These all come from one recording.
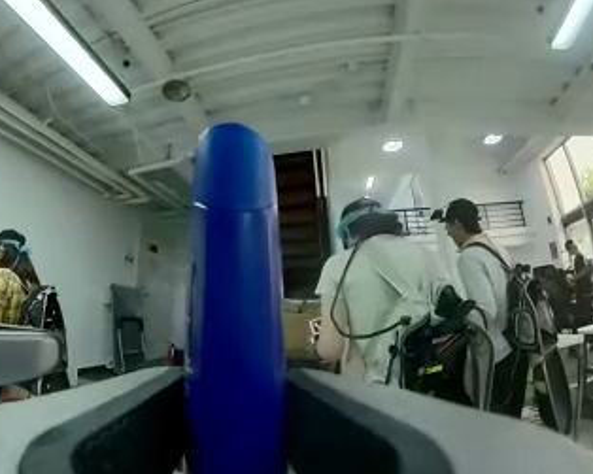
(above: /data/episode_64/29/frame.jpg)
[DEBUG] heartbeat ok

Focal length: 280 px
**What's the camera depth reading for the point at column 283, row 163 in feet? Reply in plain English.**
Around 10.4 ft.

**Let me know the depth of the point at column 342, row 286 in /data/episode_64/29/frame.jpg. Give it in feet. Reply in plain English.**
2.8 ft, roughly.

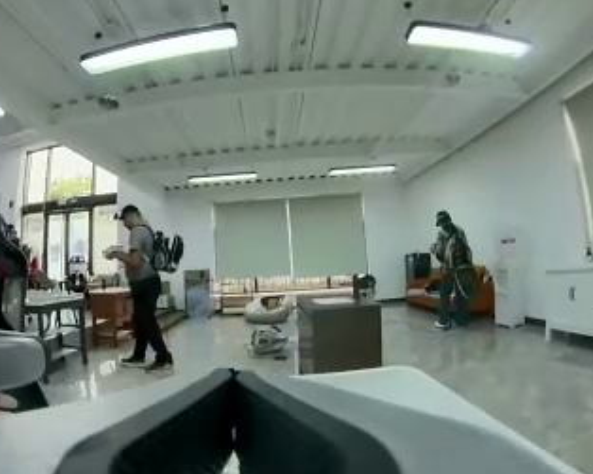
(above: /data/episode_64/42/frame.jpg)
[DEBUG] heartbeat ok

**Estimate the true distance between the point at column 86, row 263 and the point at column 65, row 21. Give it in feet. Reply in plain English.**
About 12.7 ft.

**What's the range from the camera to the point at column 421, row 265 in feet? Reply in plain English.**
Its depth is about 18.1 ft.

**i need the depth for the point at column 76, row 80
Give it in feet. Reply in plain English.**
About 6.6 ft.

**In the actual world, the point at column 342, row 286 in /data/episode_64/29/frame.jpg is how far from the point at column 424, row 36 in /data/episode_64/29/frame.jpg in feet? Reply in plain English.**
Roughly 5.5 ft in a straight line.

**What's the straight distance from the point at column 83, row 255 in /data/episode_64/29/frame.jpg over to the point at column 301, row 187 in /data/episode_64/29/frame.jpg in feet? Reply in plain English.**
Best guess: 9.1 ft.

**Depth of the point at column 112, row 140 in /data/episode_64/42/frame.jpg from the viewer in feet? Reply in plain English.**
I'd estimate 11.0 ft.

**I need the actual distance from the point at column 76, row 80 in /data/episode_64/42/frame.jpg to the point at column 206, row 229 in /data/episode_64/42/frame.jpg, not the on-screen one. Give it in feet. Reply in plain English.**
Roughly 10.8 ft.

